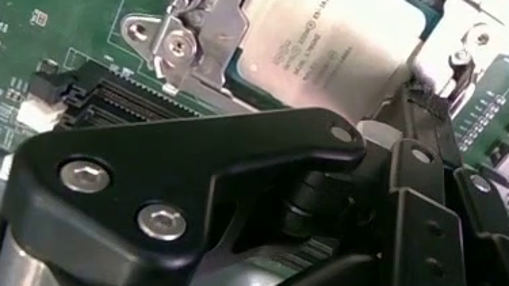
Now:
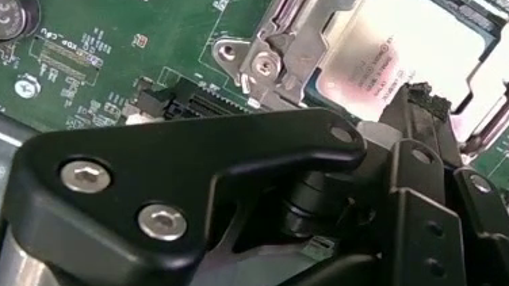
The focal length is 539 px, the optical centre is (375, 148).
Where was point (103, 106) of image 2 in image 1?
[5, 93]
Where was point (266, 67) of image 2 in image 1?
[179, 47]
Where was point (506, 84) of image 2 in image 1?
[454, 67]
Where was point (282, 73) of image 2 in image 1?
[198, 55]
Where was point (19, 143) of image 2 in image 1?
out of view
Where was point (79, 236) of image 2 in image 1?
on the gripper
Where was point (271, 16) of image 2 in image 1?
out of view
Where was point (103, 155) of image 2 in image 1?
on the gripper
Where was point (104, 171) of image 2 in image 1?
on the gripper
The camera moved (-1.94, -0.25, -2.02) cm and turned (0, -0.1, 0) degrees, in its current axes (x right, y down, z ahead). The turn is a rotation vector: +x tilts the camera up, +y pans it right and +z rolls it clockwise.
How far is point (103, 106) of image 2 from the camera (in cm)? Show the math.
In image 1: (5, 93)
Lens distortion: too large to triangulate
Depth by eye ≈ 18.2 cm
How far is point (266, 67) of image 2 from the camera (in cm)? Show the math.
In image 1: (179, 47)
Lens distortion: small
Without the rotation = (179, 47) rotated by (0, 0.1, 0) degrees = (180, 47)
Parallax in x = 180 - 266 = -86 px
Pixels from centre = 180 - 375 = -195 px
Depth = (focal length · move right - pixels from centre · move ahead) / parallax = (539 · (-1.94) - (-195) · (-2.02)) / (-86) = (-1045.66 - 393.9) / (-86) = -1439.56 / (-86) = 16.7 cm
